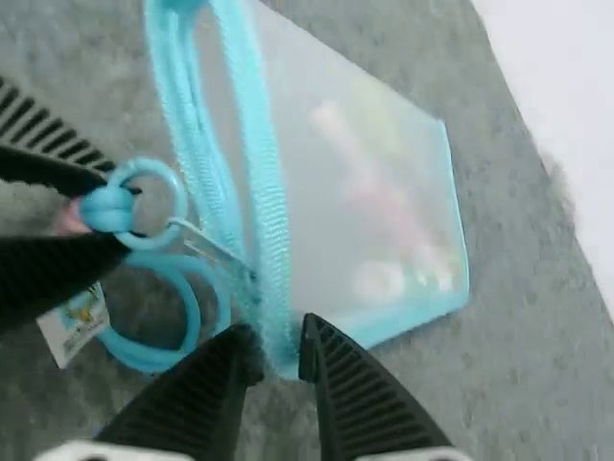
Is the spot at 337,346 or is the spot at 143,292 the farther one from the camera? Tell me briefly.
The spot at 143,292, I'd say.
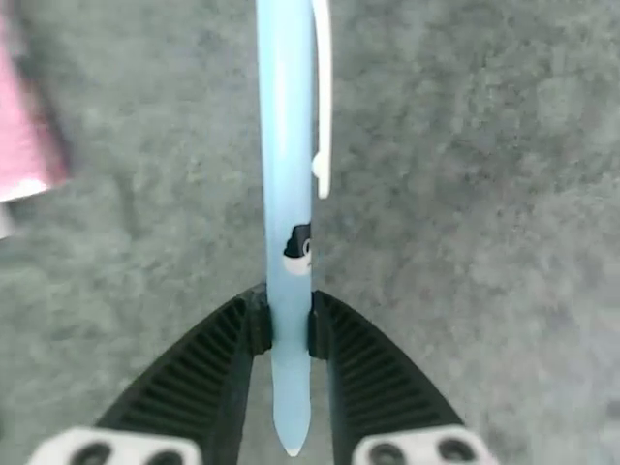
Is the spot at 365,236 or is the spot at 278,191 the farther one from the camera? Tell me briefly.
The spot at 365,236, I'd say.
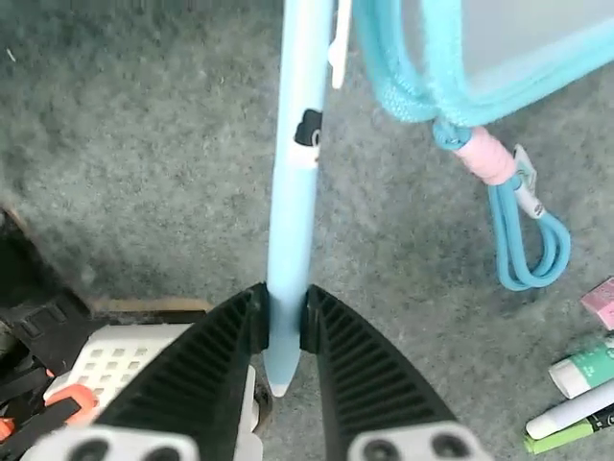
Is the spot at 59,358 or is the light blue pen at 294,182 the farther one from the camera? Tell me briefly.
The spot at 59,358, I'd say.
